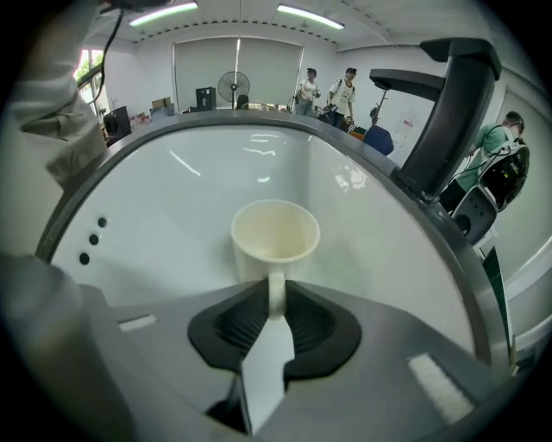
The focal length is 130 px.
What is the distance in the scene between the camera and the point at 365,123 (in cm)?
230.5

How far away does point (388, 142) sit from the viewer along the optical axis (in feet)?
4.120

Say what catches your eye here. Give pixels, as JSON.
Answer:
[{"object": "cup", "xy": [273, 236]}]

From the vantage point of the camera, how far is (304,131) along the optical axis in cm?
24.8

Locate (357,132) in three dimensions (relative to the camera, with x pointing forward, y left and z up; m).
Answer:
(2.537, -1.907, 2.109)

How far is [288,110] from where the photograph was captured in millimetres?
3422

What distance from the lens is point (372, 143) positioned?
134.3 centimetres

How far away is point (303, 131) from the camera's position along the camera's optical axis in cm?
24.8

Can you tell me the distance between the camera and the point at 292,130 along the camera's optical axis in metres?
0.248

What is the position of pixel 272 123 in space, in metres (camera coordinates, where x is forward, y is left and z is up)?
(0.246, 0.013, 0.207)

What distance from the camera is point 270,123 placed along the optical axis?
244 millimetres
